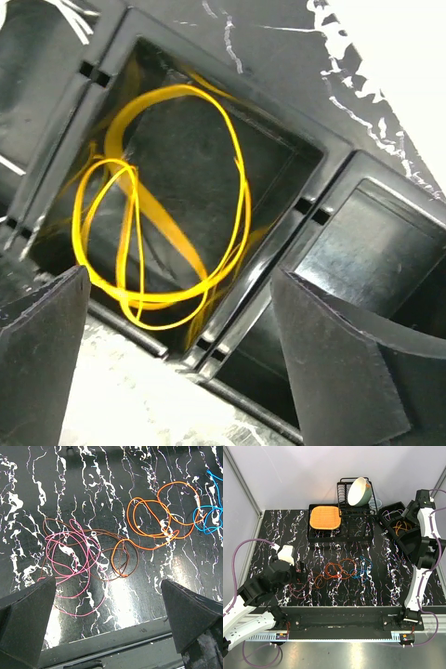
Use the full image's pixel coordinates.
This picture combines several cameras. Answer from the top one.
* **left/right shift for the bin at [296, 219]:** right 6 cm
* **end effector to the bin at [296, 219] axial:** 3 cm
